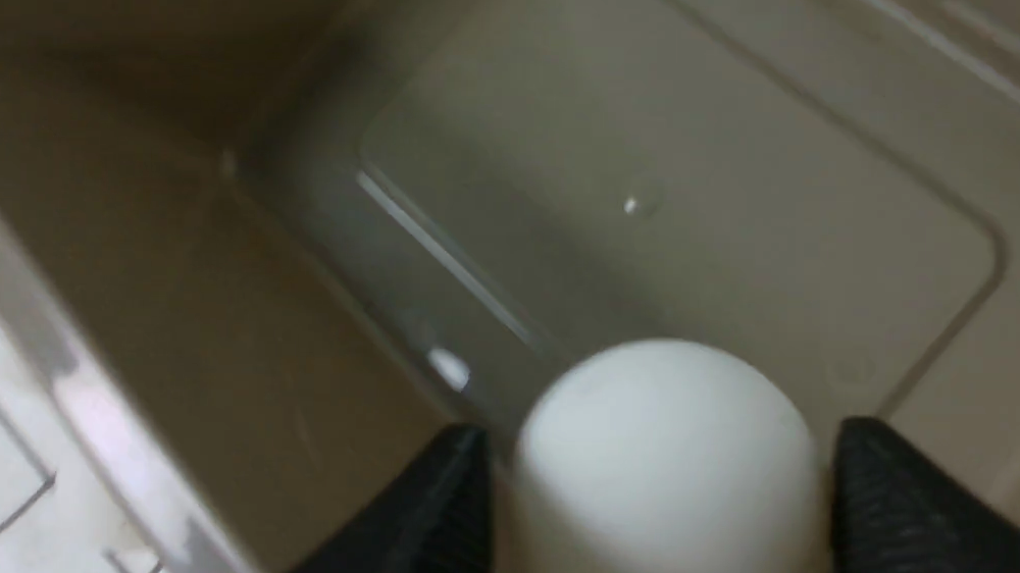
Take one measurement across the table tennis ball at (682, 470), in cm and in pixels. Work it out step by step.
Real size ≈ 3.7 cm
Edge pixels: (513, 470), (822, 470)
Apparent size = 822 − 513 = 309 px
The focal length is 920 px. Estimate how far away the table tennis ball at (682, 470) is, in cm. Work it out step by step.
Distance = focal length × real size / apparent size = 920 × 3.7 / 309 = 11.0 cm
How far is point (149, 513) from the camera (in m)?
0.173
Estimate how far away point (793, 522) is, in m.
0.103
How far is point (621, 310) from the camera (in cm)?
26.4
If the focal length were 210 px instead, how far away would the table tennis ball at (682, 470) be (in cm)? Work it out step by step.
Distance = focal length × real size / apparent size = 210 × 3.7 / 309 = 2.5 cm
